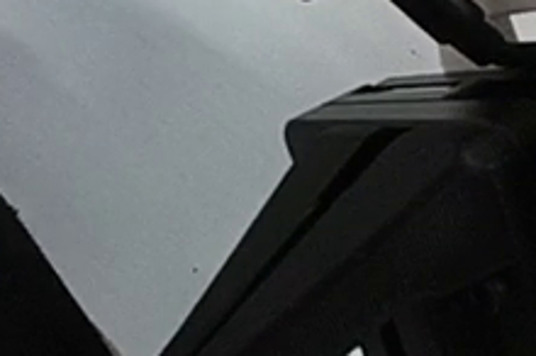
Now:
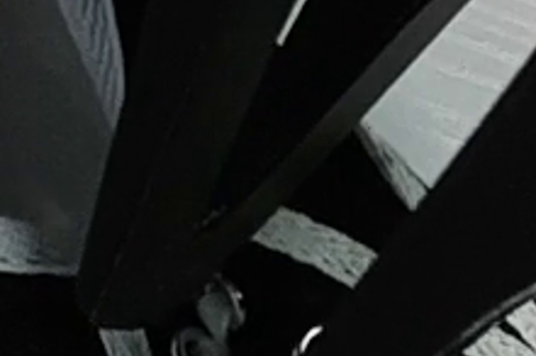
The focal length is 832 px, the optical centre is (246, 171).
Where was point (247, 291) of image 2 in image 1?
out of view
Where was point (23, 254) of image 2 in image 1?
out of view
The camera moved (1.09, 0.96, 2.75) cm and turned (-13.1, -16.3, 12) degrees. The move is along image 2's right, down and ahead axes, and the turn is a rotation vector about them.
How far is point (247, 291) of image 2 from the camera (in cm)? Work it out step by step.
Same point in image 1: out of view, so can't triangulate
Depth by eye ~ 10.7 cm
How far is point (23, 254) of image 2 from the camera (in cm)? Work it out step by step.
Same point in image 1: out of view, so can't triangulate
Depth by eye ~ 9.9 cm
